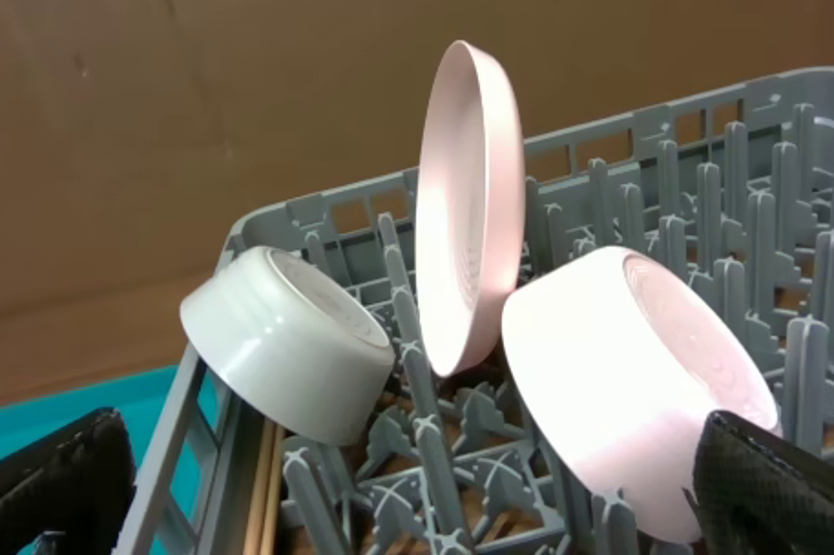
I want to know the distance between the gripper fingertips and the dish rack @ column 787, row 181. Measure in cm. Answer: 41.2 cm
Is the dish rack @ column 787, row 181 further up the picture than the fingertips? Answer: yes
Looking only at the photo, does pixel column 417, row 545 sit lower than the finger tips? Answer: yes
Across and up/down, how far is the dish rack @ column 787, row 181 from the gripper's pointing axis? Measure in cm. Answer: right 25.8 cm, down 7.1 cm
